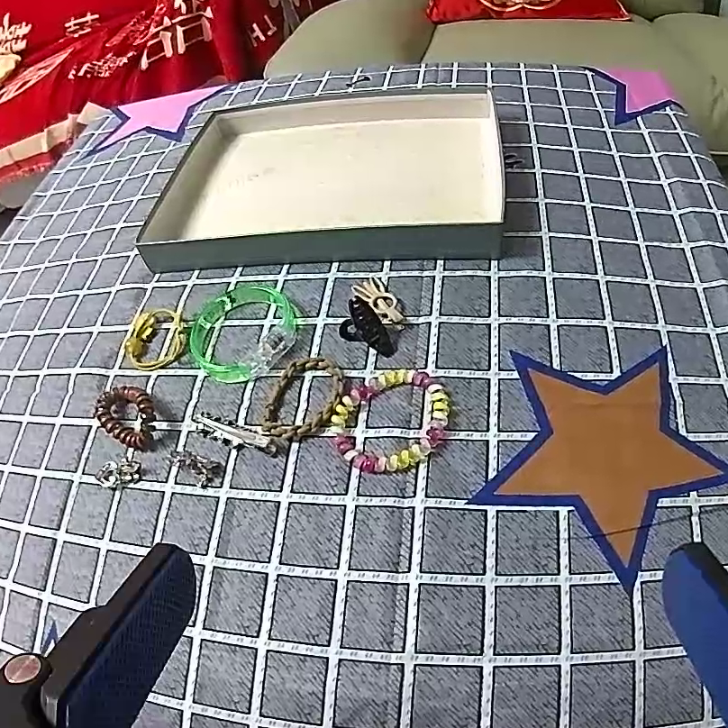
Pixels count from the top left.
If a line-scan sensor read this frame column by column starting from the left edge, which would it capture first, the silver clip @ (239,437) or the jewelry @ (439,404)?
Answer:
the silver clip
Would a block dropped immediately to the image-left of the jewelry crowd the space between the jewelry and the silver clip?
Answer:
yes
